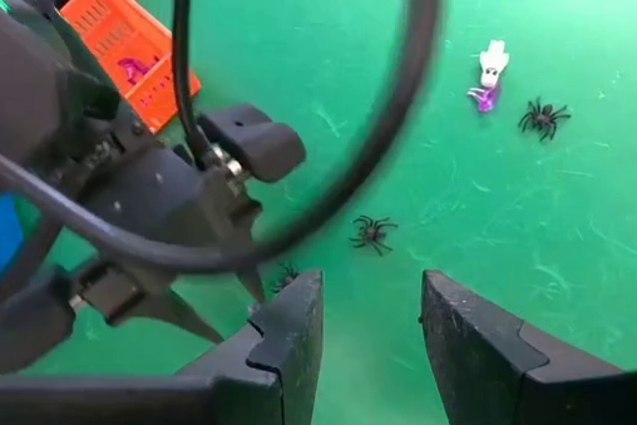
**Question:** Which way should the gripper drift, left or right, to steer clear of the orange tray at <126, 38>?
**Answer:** Right

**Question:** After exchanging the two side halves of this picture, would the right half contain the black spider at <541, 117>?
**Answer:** No

